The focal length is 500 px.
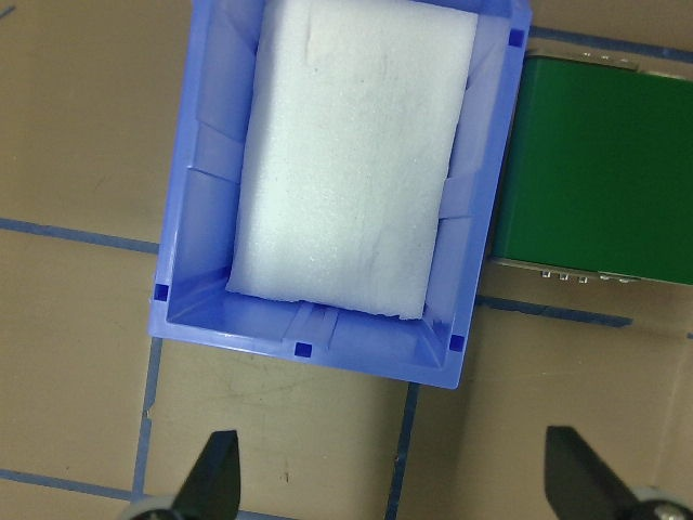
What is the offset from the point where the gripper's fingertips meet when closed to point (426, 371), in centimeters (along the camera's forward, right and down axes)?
(15.7, 3.6, 1.1)

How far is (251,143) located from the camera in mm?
412

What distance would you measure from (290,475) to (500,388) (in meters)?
0.211

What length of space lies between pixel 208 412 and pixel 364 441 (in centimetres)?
14.7

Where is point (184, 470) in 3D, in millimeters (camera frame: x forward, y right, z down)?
(471, -155, 196)

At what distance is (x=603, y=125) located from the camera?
0.367 meters

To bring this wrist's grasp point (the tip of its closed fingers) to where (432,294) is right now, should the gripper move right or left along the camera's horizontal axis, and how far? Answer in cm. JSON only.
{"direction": "right", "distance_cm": 5.3}

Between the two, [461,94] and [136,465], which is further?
[136,465]

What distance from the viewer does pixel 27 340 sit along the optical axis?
463mm

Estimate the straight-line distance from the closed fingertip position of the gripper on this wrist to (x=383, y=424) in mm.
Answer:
317

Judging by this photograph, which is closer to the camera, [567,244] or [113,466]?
[567,244]

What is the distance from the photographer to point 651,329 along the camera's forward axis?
0.452m

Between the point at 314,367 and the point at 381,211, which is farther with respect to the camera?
the point at 314,367

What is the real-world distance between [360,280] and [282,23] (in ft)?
0.716

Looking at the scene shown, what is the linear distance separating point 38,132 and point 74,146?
0.035 meters

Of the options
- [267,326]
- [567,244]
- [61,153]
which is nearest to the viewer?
[267,326]

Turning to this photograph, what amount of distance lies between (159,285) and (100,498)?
0.944ft

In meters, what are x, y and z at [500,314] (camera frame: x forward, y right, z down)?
(0.453, 0.136, 0.048)

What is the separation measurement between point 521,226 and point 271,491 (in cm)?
32.9

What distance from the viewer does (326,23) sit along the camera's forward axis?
406mm

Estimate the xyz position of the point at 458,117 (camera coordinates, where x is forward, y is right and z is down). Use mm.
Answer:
(408, 89, -117)

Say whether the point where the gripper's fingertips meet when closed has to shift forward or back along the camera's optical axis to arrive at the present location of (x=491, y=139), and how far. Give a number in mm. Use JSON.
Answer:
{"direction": "forward", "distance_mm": 147}

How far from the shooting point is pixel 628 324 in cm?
45.2

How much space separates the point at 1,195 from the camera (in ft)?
1.484

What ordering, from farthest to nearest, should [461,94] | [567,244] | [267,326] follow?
[461,94] → [567,244] → [267,326]

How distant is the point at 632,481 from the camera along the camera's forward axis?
46.4 cm

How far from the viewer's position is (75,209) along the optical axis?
452 millimetres
